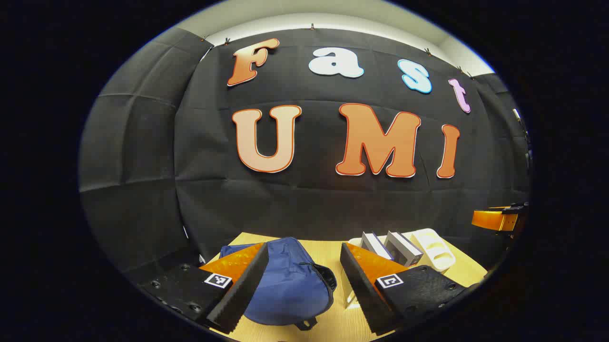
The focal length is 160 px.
what is distance of point (395, 193) to the camera
In millimetres, please. Just the number.
594

What's the distance from my viewpoint to the blue schoolbag at (288, 280) in millimetres? Just the number.
328

Quick one: depth of the wooden table at (328, 254) in millimetres? Just the number.
565

Which has the larger distance to the camera, point (270, 234) or point (325, 118)?
point (270, 234)

Which is at a greater distance from the camera, point (414, 206) or point (308, 79)?
point (414, 206)

Does point (356, 235) lie beyond 400 mm of the camera?
yes

Less than 400 mm from the camera: is that where point (313, 204) is?
no

